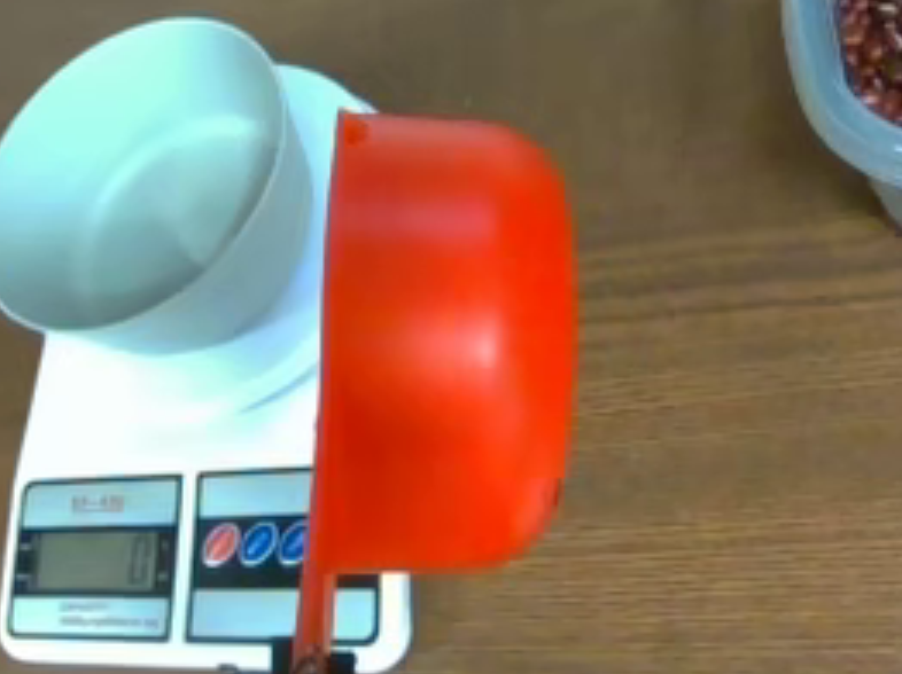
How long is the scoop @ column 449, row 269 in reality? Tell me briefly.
Best guess, 4.6 cm.
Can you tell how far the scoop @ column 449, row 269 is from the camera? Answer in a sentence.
Its depth is about 10.7 cm.
